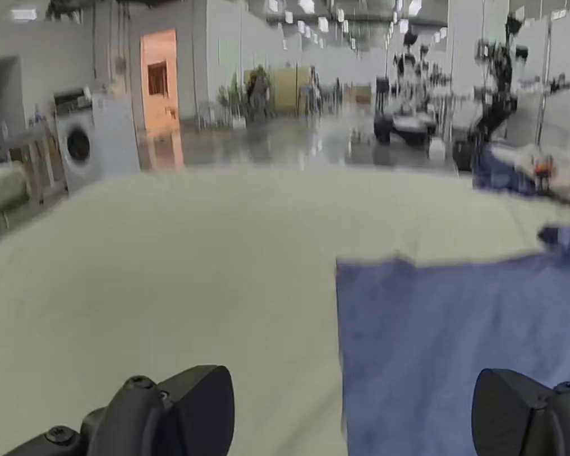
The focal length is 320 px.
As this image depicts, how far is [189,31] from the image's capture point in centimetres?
623.8

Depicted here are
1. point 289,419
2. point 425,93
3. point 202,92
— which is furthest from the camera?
point 202,92

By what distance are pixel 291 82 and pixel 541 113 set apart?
535.9 centimetres

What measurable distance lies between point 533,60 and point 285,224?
3860mm

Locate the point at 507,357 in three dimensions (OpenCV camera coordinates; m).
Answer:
(0.257, 0.158, 0.293)

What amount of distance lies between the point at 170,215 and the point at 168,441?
785 millimetres

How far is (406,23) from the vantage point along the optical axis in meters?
5.85

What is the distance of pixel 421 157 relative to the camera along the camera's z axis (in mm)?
3417

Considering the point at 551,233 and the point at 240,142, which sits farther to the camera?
the point at 240,142

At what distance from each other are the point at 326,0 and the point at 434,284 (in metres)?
7.91

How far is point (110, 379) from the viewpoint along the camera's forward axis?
1.084 feet

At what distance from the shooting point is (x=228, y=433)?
0.341 ft

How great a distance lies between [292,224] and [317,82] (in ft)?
22.43

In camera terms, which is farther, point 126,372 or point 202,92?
point 202,92

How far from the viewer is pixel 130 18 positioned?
6045 millimetres

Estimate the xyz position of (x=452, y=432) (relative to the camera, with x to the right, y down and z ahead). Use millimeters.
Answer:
(146, 195, 228)

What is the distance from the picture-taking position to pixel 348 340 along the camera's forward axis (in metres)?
0.37

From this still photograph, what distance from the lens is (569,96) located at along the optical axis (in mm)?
1958

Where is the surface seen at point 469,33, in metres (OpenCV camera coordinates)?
(3.206, -3.682, 4.486)

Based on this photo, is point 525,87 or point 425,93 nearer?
point 525,87

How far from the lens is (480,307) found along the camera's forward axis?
38.5 cm

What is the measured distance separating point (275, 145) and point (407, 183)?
3.74 meters

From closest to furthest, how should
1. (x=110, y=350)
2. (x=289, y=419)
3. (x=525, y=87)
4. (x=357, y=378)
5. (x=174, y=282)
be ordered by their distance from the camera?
1. (x=289, y=419)
2. (x=357, y=378)
3. (x=110, y=350)
4. (x=174, y=282)
5. (x=525, y=87)
